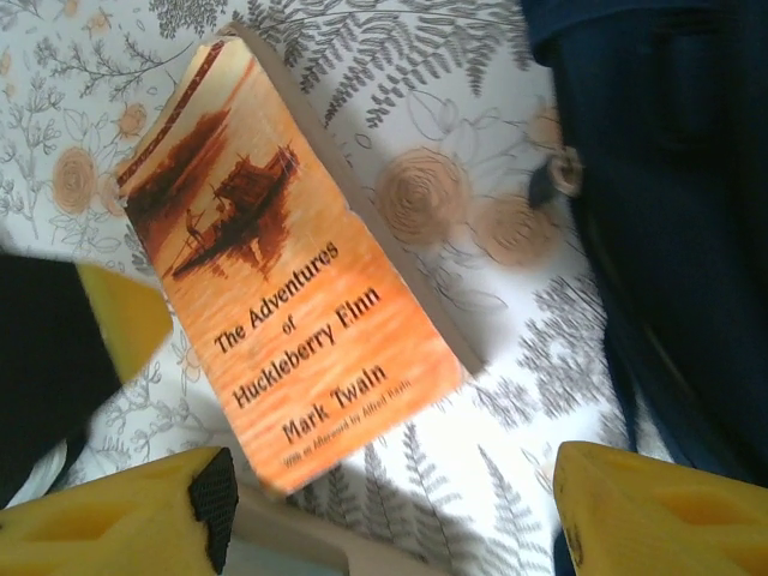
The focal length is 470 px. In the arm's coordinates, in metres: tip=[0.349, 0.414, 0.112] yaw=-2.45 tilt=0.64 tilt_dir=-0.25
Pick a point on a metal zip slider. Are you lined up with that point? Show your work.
Metal zip slider: at (558, 177)
Where the gripper would land if lowered vertically: (488, 394)
Error right in the picture: about 0.030 m
Error up in the picture: about 0.071 m
Picture right, in the arm's axes = (cos(yaw), sin(yaw)) = (cos(-2.45), sin(-2.45)) = (-0.770, -0.638)
Picture up, in the arm's axes = (-sin(yaw), cos(yaw)) = (0.638, -0.770)
Move = error right * picture right + error up * picture up = 0.030 * (-0.770, -0.638) + 0.071 * (0.638, -0.770) = (0.022, -0.074) m
New position = tip + move = (0.349, 0.414) + (0.022, -0.074) = (0.371, 0.340) m
Distance to move = sqrt(0.022^2 + (-0.074)^2) = 0.077 m
Lined up (within 0.02 m)? 0.077 >= 0.02, so no
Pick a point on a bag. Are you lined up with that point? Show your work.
Bag: at (663, 78)
Where the gripper would land if lowered vertically: (488, 394)
Error right in the picture: about 0.058 m
Error up in the picture: about 0.090 m
Picture right, in the arm's axes = (cos(yaw), sin(yaw)) = (cos(-2.45), sin(-2.45)) = (-0.770, -0.638)
Picture up, in the arm's axes = (-sin(yaw), cos(yaw)) = (0.638, -0.770)
Move = error right * picture right + error up * picture up = 0.058 * (-0.770, -0.638) + 0.090 * (0.638, -0.770) = (0.013, -0.106) m
New position = tip + move = (0.349, 0.414) + (0.013, -0.106) = (0.362, 0.308) m
Distance to move = sqrt(0.013^2 + (-0.106)^2) = 0.107 m
Lined up (within 0.02 m)? 0.107 >= 0.02, so no
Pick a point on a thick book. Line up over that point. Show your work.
Thick book: at (324, 339)
Where the gripper would land if lowered vertically: (488, 394)
Error right in the picture: about -0.057 m
Error up in the picture: about 0.022 m
Picture right, in the arm's axes = (cos(yaw), sin(yaw)) = (cos(-2.45), sin(-2.45)) = (-0.770, -0.638)
Picture up, in the arm's axes = (-sin(yaw), cos(yaw)) = (0.638, -0.770)
Move = error right * picture right + error up * picture up = -0.057 * (-0.770, -0.638) + 0.022 * (0.638, -0.770) = (0.058, 0.019) m
New position = tip + move = (0.349, 0.414) + (0.058, 0.019) = (0.407, 0.433) m
Distance to move = sqrt(0.058^2 + 0.019^2) = 0.061 m
Already lined up (within 0.02 m)? 0.061 >= 0.02, so no
